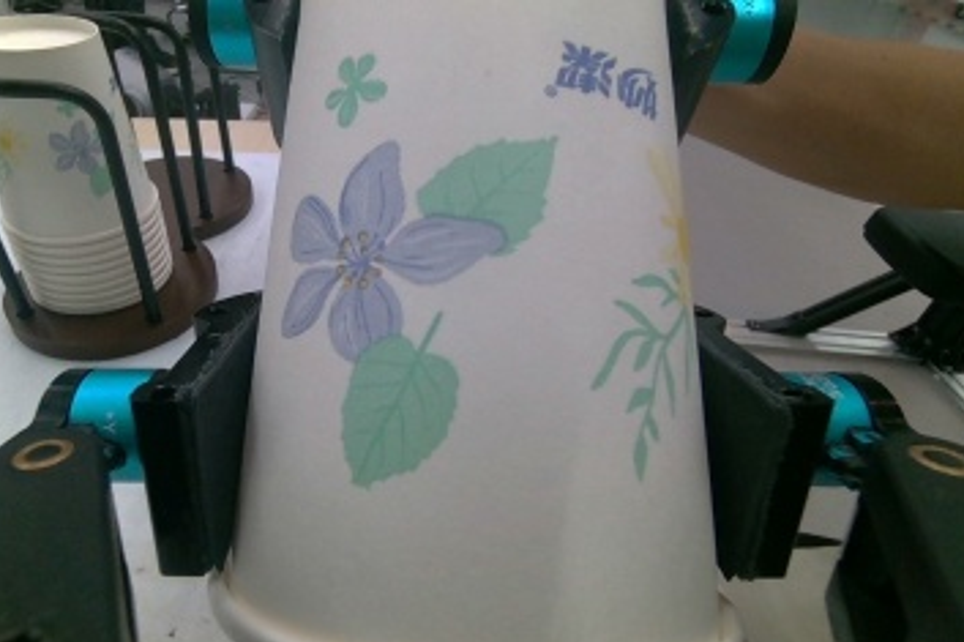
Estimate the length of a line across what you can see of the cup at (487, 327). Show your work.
Actual size ≈ 5.8 cm
Edge pixels: (260, 327), (695, 327)
Apparent size = 695 - 260 = 435 px
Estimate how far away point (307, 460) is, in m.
0.073
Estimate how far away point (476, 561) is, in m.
0.065
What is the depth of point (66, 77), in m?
0.233
